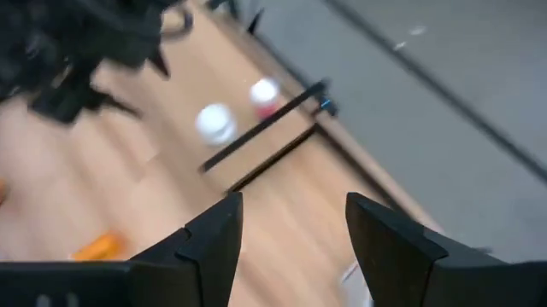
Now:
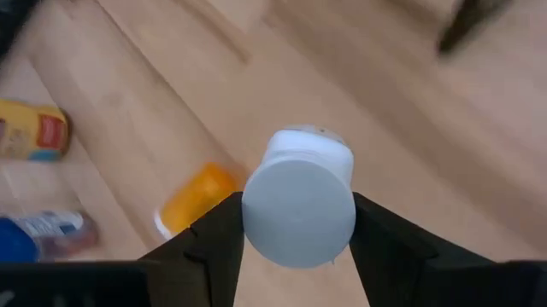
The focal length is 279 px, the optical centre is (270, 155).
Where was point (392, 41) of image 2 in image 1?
[211, 186]
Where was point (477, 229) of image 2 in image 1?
hidden
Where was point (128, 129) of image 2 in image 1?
[55, 203]
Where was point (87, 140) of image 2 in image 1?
[17, 205]
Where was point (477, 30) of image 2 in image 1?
[242, 190]
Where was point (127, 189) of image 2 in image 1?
[43, 242]
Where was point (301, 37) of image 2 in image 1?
[172, 174]
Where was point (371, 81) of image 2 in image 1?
[198, 203]
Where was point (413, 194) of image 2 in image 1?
hidden
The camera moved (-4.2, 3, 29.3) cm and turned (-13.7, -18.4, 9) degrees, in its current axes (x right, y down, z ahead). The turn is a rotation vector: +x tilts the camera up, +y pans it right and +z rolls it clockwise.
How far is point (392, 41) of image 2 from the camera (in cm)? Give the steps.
Same point in image 1: (211, 186)
Lens distortion: small
With the camera's turn undone = (211, 186) rotated by (13.7, 18.4, -9) degrees = (302, 120)
Disparity in x = 302 − 392 = -90 px
Pixels from centre = 302 − 270 = 32 px
Depth = (focal length × move right − pixels from centre × move ahead) ÷ disparity = (279 × (-4.2) − 32 × 29.3) ÷ (-90) = (-1171.8 − 937.6) ÷ (-90) = -2109.4 ÷ (-90) = 23.4 cm
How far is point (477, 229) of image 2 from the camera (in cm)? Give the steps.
Same point in image 1: hidden, so can't triangulate
Estimated depth ≈ 19.4 cm
